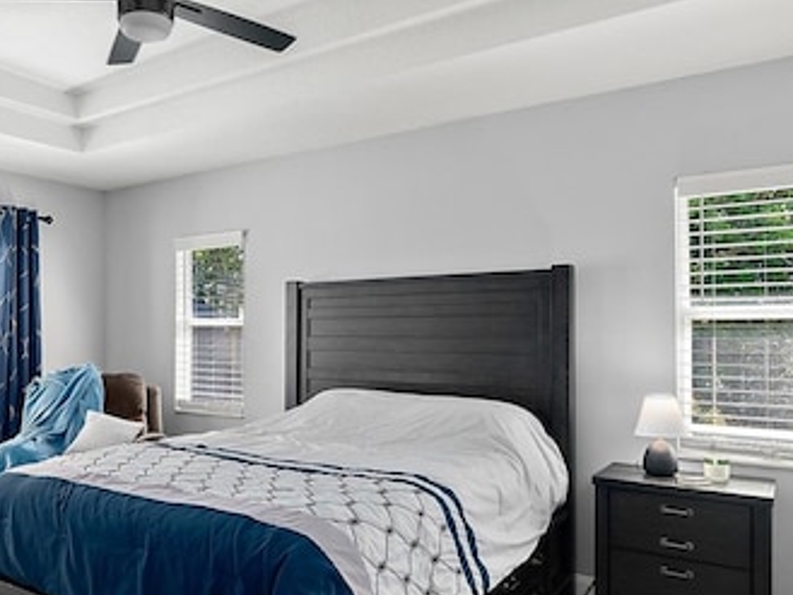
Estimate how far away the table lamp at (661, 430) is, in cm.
302.3
